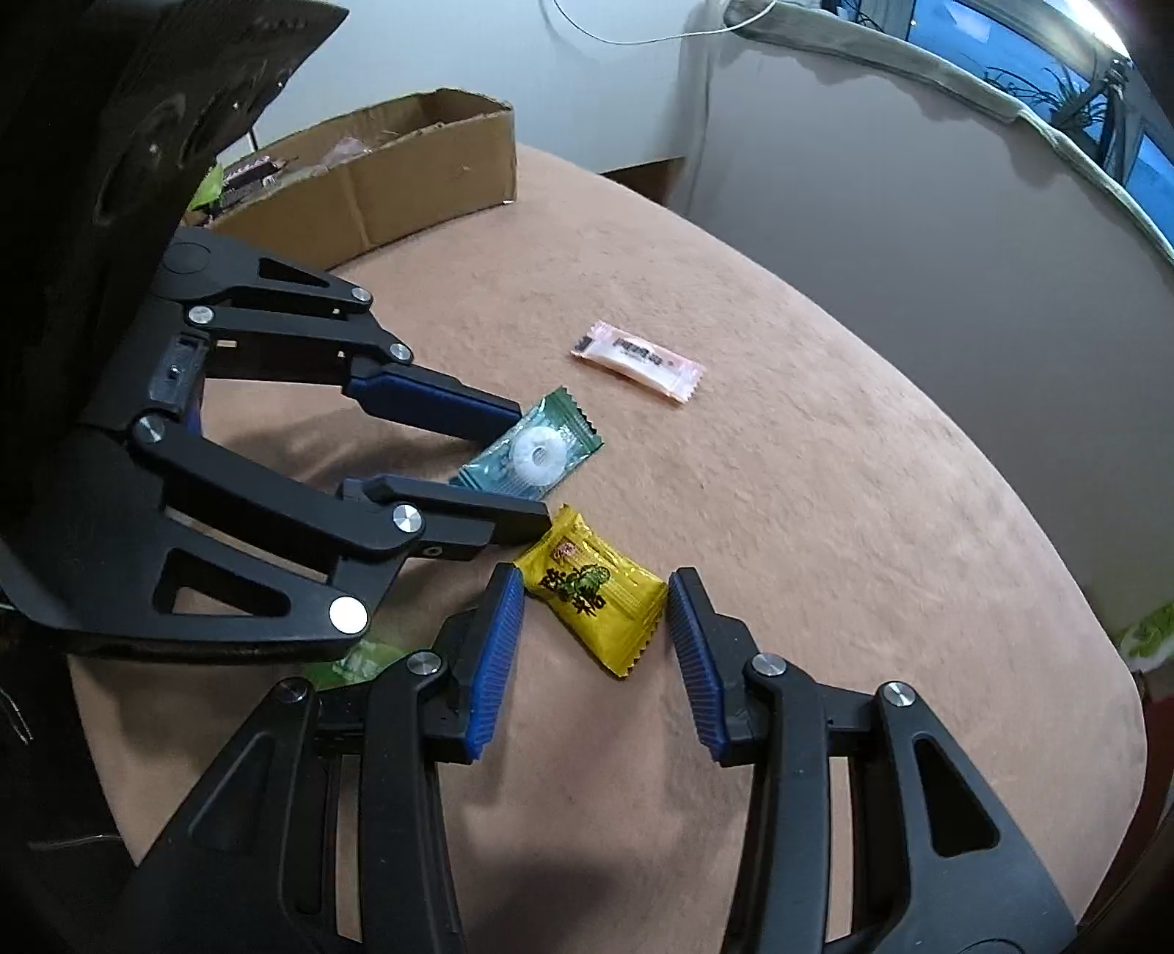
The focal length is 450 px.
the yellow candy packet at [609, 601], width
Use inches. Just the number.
1.0
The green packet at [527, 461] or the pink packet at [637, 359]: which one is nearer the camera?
green packet
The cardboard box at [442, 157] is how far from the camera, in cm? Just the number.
19.7
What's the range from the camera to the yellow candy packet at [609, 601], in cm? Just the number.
12.0
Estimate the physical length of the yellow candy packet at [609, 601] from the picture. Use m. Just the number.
0.042
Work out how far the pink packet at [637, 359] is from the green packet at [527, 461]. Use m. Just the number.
0.064
